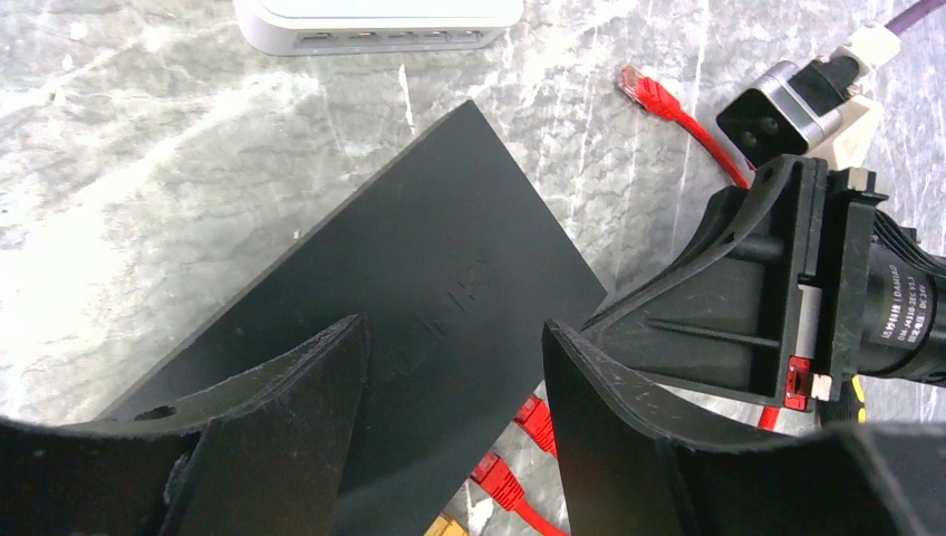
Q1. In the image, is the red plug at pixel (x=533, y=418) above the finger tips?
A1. No.

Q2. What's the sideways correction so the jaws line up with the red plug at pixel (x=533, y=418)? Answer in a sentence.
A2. In the left-right direction, the red plug at pixel (x=533, y=418) is displaced from the claw by 1.3 inches to the right.

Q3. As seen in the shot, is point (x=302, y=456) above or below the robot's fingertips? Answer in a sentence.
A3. In the shot, point (x=302, y=456) is below the robot's fingertips.

